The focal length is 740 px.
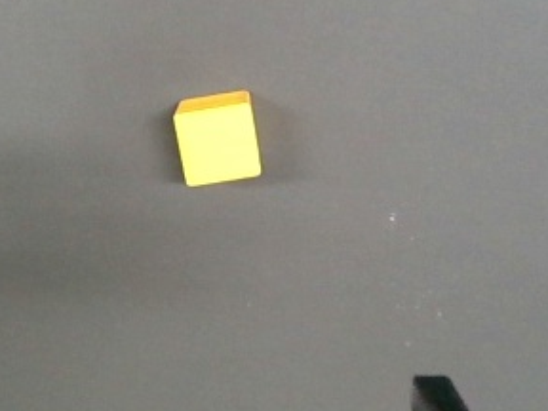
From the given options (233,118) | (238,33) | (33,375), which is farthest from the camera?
(33,375)

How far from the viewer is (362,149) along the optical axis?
1.758 ft

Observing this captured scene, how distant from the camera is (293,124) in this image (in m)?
0.527

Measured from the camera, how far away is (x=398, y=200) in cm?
55.0

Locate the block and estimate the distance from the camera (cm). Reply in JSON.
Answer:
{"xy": [215, 139], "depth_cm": 47.6}

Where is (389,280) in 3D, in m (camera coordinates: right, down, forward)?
(0.086, 0.056, 0.570)

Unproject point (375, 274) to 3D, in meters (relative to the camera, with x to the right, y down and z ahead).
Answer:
(0.076, 0.051, 0.568)

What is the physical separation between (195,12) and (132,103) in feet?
0.258

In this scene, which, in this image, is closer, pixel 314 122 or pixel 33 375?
pixel 314 122

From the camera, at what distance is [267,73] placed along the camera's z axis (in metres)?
0.515

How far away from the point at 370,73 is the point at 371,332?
201 millimetres

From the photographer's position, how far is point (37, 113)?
1.687ft

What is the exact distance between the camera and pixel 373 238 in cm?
55.8

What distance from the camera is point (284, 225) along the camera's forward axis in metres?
0.551

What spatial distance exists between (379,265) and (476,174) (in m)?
0.098

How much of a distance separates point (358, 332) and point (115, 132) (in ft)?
0.789

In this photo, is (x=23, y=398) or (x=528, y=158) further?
(x=23, y=398)

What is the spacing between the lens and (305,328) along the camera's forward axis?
57.9 centimetres
